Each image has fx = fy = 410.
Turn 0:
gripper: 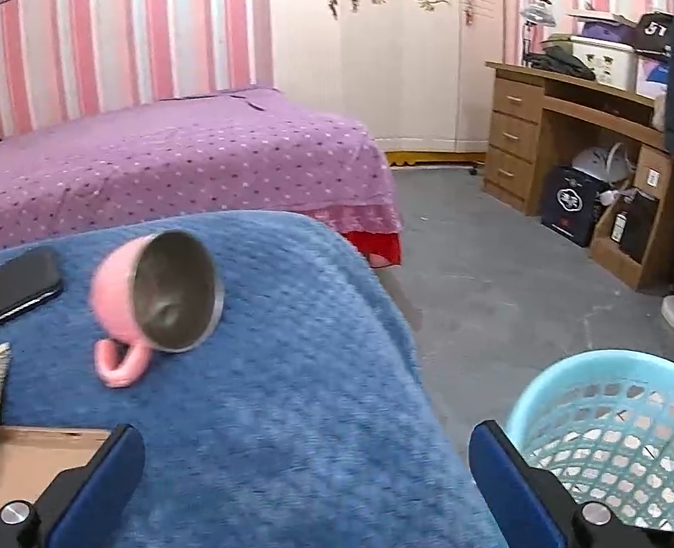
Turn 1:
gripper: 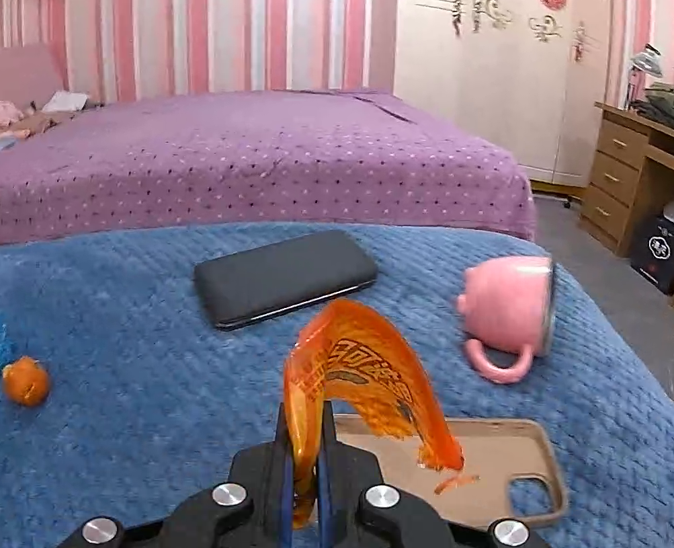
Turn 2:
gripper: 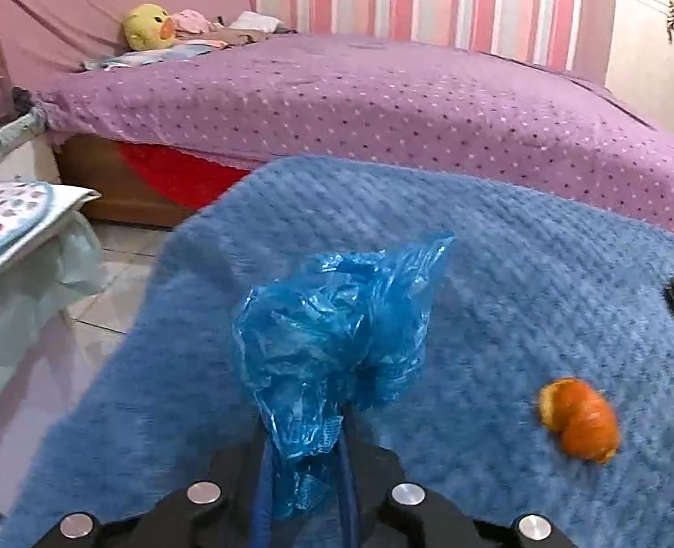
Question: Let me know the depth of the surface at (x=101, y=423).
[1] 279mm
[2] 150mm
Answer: 2

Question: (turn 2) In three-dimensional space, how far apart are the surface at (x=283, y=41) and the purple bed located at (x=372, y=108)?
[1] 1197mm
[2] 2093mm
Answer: 1

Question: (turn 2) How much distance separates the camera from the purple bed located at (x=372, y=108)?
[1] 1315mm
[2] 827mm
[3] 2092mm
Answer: 2

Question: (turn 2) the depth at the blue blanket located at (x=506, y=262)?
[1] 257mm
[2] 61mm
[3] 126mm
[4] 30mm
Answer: 1

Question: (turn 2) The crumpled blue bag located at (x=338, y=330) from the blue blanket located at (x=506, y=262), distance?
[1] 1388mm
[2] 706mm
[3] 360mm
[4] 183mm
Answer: 4

